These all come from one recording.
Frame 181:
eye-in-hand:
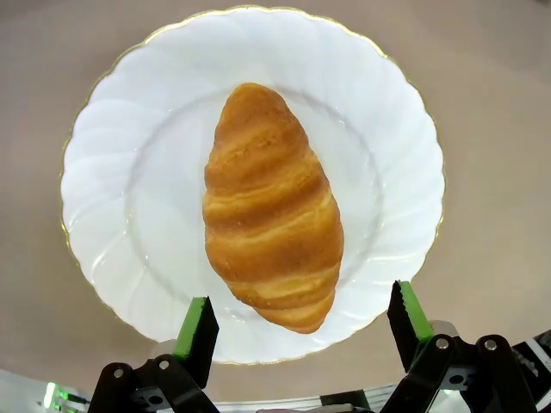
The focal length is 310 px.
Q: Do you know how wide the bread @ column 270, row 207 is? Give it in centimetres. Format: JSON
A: {"value_cm": 6.5}
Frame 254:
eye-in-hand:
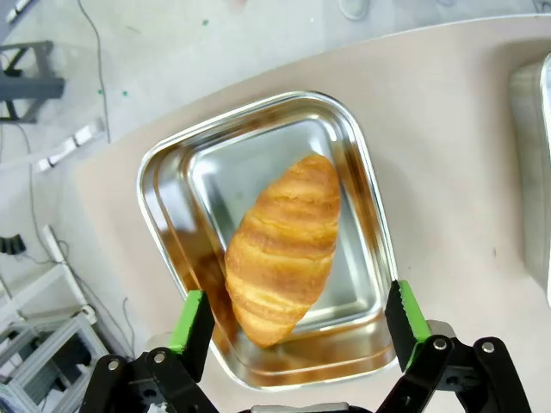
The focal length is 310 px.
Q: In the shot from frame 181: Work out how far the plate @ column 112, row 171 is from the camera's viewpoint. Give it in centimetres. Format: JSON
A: {"value_cm": 14.6}
